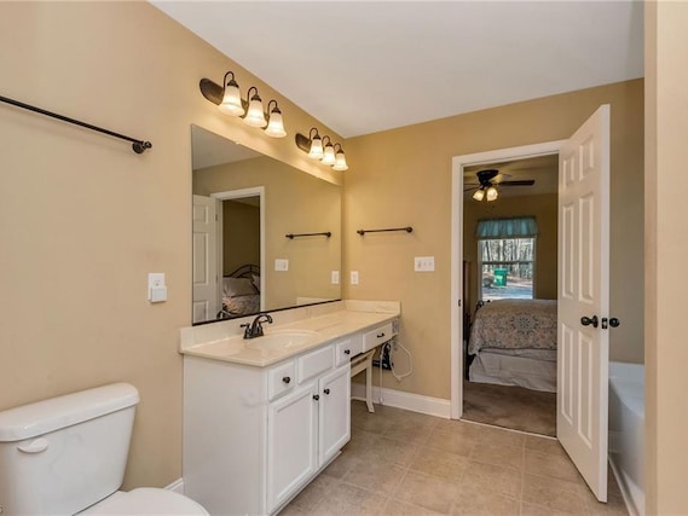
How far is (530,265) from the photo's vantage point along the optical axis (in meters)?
6.13

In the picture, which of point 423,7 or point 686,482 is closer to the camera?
point 686,482

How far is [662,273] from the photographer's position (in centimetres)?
108

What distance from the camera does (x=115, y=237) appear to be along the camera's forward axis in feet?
4.73

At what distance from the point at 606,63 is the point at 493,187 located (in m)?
2.07

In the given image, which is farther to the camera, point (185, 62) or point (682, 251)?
point (185, 62)

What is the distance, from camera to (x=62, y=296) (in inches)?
50.3

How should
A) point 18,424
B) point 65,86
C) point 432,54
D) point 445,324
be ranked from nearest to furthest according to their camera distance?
point 18,424
point 65,86
point 432,54
point 445,324

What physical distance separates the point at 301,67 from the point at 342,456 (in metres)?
2.38

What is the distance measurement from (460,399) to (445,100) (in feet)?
7.32

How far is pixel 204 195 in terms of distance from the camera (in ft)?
6.11

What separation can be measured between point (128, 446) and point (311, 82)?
84.9 inches

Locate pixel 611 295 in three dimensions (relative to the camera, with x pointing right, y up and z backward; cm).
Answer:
(174, -24, -233)

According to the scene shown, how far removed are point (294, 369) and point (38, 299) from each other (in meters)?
1.02

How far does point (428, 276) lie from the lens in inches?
112

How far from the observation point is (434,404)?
2790 millimetres

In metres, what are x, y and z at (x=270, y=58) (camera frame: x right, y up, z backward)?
(-0.42, 1.14, -2.00)

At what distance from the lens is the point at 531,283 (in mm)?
6115

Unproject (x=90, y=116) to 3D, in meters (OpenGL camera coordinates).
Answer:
(-1.00, 0.56, -1.37)

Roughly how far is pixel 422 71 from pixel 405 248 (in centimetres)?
131

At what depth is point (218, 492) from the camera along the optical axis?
5.17 ft

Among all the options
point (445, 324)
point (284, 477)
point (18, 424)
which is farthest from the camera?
point (445, 324)

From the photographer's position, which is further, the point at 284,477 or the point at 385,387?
the point at 385,387
